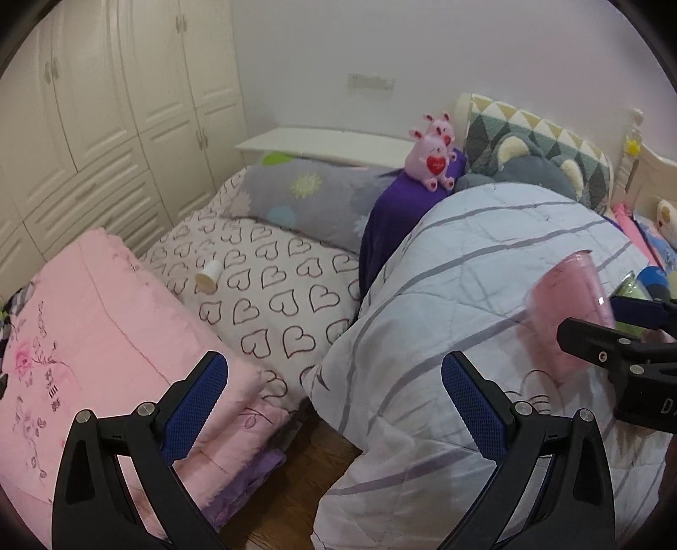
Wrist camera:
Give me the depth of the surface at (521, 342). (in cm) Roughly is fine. 14
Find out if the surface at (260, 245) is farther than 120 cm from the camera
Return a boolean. False
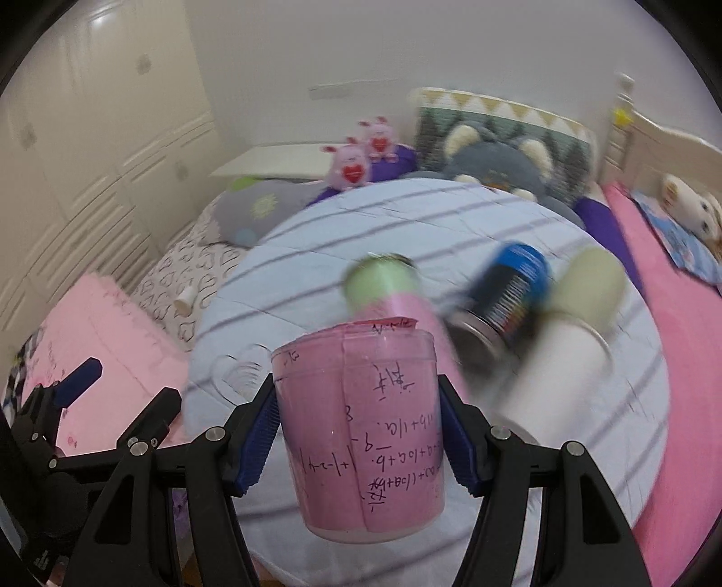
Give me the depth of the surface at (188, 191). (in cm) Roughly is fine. 149
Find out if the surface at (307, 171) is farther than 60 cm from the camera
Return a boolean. True
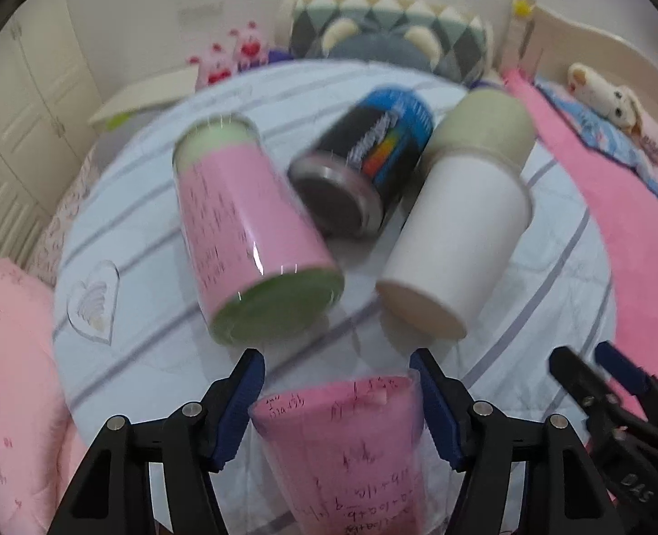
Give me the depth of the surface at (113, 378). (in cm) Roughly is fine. 13
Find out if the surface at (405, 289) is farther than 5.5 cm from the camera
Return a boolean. True
